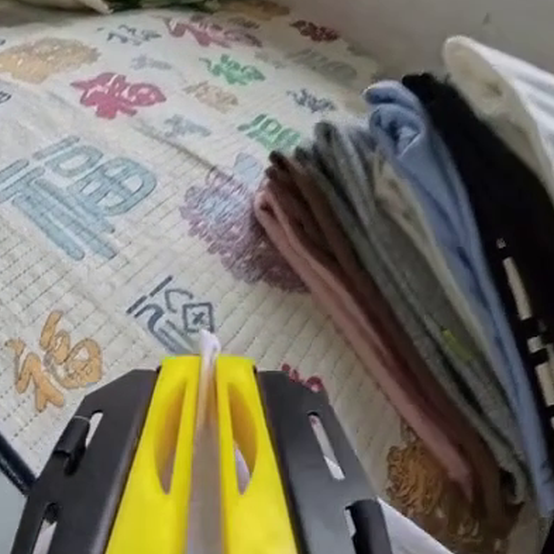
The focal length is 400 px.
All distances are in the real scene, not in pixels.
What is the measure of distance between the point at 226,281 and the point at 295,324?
0.464 feet

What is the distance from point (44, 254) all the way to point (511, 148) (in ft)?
2.365

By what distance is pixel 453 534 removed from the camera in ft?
1.840

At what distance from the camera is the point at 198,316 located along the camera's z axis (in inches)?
24.76

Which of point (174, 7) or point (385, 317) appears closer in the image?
point (385, 317)

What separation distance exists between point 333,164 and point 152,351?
42.1cm

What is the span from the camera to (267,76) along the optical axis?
1.299 m

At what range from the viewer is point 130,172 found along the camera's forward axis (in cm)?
78.3

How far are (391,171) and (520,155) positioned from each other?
20.4 centimetres

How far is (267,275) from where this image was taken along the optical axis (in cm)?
73.1

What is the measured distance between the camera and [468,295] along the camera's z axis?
0.578m

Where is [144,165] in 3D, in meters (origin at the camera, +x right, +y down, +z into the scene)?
(-0.273, -0.245, 0.809)

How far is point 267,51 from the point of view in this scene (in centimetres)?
147.0

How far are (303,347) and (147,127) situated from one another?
641mm

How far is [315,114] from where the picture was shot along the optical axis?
1.190m

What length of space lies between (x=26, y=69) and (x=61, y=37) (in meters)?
0.294

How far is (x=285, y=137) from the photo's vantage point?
106.2 centimetres

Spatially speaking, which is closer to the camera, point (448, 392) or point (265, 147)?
point (448, 392)

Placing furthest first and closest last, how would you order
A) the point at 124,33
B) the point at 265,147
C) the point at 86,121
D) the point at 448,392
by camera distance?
the point at 124,33 > the point at 265,147 > the point at 86,121 > the point at 448,392

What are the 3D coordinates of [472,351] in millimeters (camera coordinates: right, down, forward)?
(308, 104, 581)

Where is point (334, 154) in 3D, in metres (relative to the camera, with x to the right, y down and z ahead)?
(0.099, -0.204, 0.657)

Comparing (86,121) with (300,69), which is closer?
(86,121)

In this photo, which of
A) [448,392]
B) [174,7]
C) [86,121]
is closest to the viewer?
[448,392]
